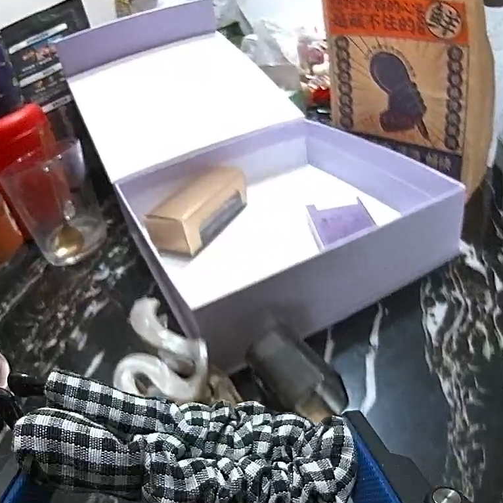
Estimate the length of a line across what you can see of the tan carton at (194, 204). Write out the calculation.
Actual size ≈ 5.5 cm
Opposite edges: (180, 187), (218, 233)
Size in pixels = √((218 − 180)² + (233 − 187)²) = 60 px
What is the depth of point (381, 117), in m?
0.33
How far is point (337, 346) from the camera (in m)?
0.24
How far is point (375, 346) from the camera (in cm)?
23.3
